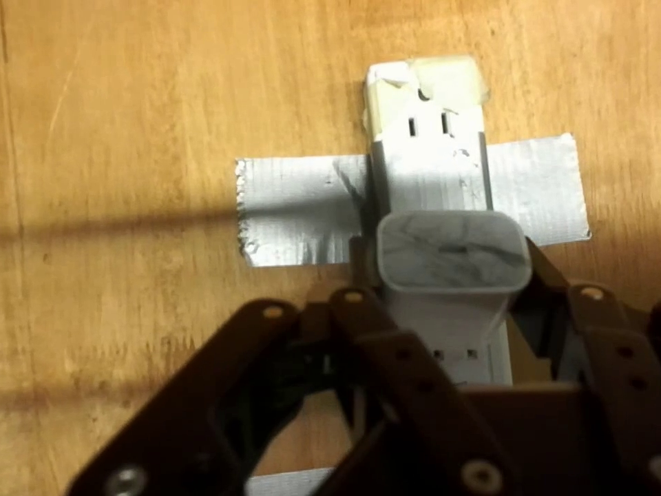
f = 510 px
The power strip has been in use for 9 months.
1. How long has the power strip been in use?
9 months
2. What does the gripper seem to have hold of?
A white plug-like adaptor with a grey top
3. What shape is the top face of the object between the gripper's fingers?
Rounded rectangle
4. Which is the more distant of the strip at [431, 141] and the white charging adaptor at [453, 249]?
strip
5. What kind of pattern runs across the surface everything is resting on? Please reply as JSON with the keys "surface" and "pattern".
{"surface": "brown tabletop", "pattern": "wood grain"}
